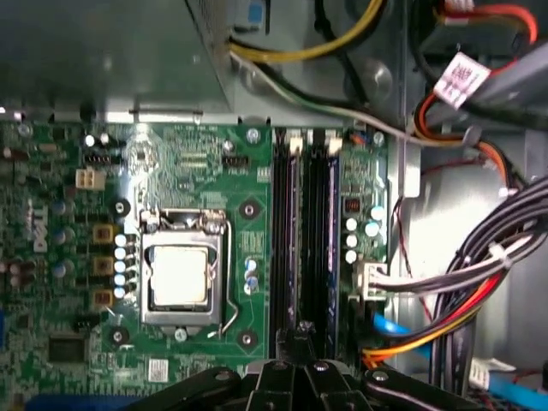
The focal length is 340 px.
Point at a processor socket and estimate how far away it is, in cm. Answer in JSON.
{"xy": [181, 276], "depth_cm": 19.1}
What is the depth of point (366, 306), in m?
0.186
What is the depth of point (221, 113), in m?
0.206
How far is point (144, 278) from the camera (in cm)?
19.2
